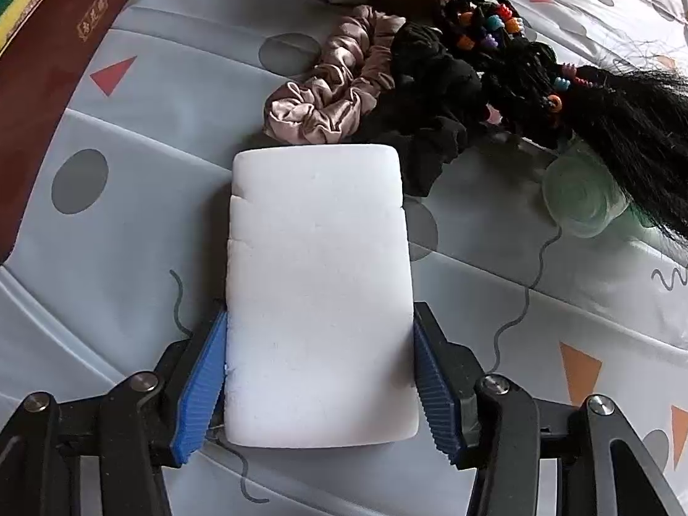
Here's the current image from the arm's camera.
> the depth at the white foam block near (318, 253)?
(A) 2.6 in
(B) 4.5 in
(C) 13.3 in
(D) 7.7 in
B
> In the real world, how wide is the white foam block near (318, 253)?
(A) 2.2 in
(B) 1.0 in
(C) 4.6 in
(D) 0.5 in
A
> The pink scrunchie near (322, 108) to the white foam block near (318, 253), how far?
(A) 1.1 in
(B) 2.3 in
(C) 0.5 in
B
